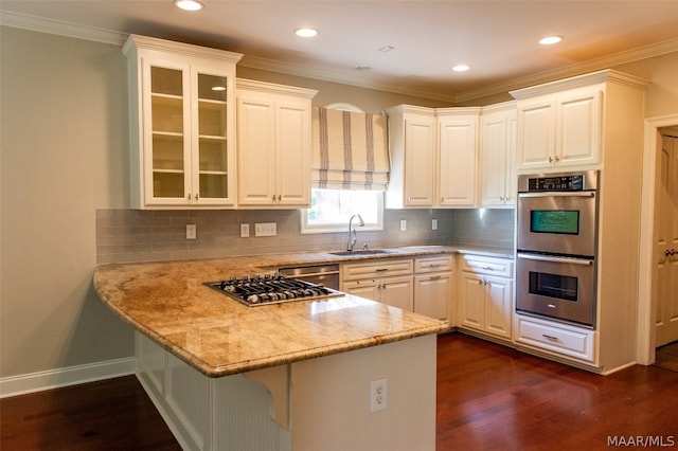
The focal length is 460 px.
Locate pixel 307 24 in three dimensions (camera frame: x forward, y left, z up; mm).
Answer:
(3350, 227, 1460)

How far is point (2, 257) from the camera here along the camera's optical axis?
3.23 meters

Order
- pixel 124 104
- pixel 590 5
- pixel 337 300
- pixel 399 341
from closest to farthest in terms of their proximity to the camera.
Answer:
pixel 399 341
pixel 337 300
pixel 590 5
pixel 124 104

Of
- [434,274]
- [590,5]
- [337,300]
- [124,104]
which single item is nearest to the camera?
[337,300]

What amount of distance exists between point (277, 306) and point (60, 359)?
2344 mm

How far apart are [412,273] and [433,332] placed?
110 inches

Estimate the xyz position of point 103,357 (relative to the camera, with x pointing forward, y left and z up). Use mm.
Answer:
(3605, 1845, -1032)

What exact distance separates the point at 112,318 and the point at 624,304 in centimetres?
419

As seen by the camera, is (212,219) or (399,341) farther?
(212,219)

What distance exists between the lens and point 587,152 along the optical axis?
3684 mm

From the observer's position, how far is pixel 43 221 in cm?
335

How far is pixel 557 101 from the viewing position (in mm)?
3867

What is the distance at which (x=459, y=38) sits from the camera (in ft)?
11.9

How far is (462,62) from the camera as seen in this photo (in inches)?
169

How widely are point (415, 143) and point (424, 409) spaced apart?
11.2 feet

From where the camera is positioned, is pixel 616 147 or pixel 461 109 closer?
pixel 616 147

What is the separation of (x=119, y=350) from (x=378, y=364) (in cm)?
275

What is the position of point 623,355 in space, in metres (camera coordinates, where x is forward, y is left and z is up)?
(3.89, -2.40, -1.10)

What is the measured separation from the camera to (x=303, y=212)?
450cm

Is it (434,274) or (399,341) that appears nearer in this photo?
(399,341)

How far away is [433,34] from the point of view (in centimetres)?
354

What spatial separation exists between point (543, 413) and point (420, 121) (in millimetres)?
2999

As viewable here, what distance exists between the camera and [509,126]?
4.58 m
